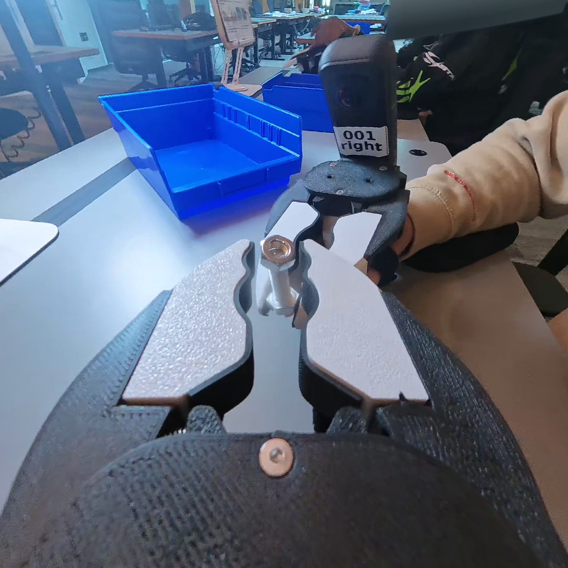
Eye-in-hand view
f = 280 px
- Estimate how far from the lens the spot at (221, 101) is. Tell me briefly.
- In this image, the depth of the spot at (221, 101) is roughly 52.8 cm.
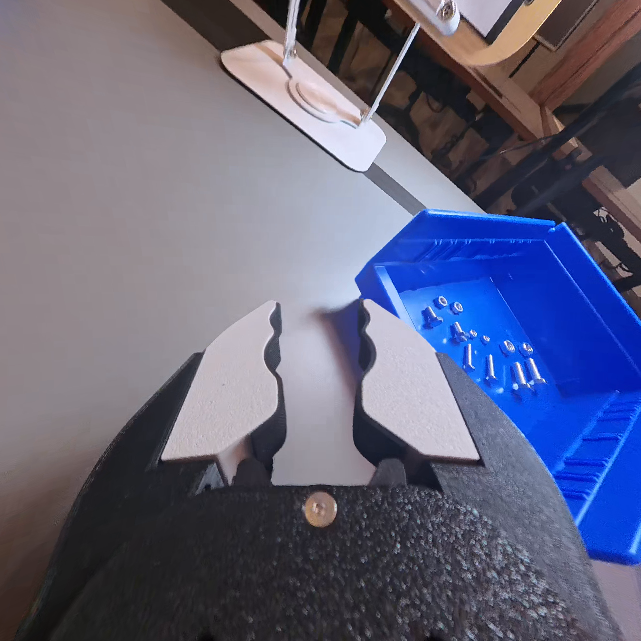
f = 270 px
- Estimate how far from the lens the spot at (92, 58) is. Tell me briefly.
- In this image, the depth of the spot at (92, 58) is roughly 24.6 cm.
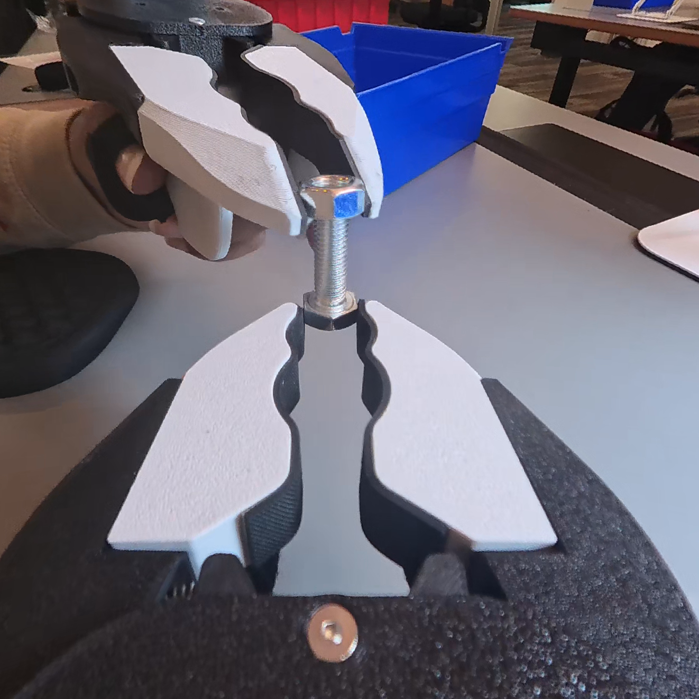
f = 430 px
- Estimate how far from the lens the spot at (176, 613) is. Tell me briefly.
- In this image, the depth of the spot at (176, 613) is roughly 5.2 cm.
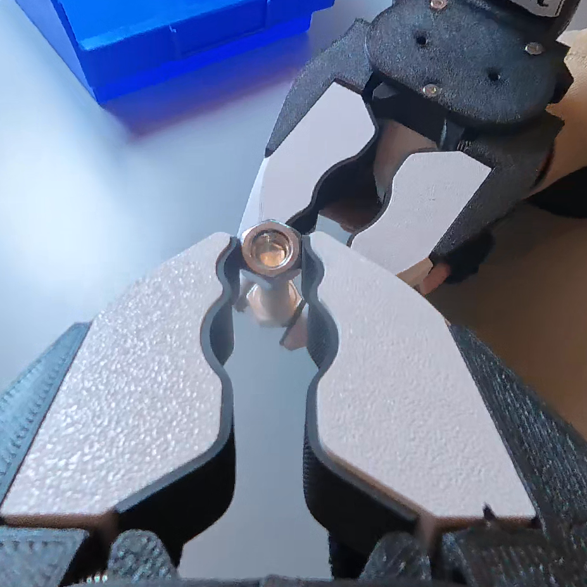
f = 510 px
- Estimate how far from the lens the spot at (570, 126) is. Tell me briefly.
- In this image, the depth of the spot at (570, 126) is roughly 25.9 cm.
